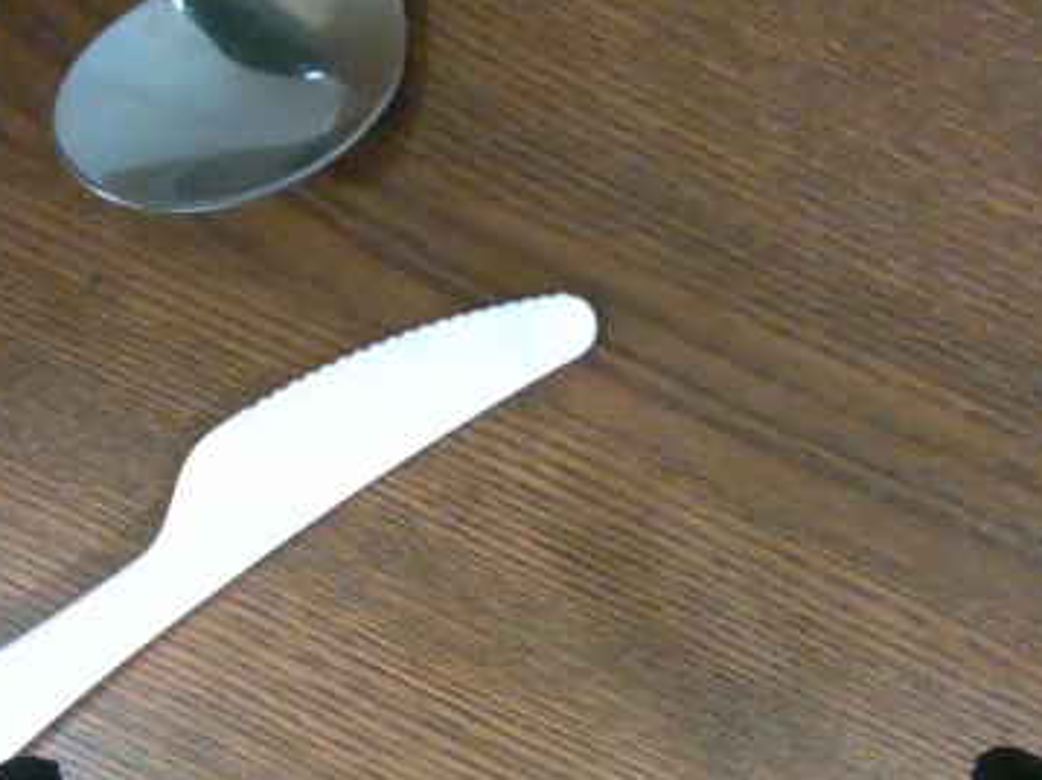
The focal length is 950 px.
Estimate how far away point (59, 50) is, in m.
0.168
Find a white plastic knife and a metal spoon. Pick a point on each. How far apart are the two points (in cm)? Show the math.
White plastic knife: at (324, 438), depth ≈ 16.0 cm
Metal spoon: at (234, 85), depth ≈ 15.0 cm
Difference across the image ≈ 5.7 cm
Depth difference = 16.0 - 15.0 = 1.0 cm
Distance = sqrt(difference across the image^2 + depth difference^2) = sqrt(5.7^2 + 1.0^2) = 5.8 cm
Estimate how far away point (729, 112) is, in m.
0.166
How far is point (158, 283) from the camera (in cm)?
16.5
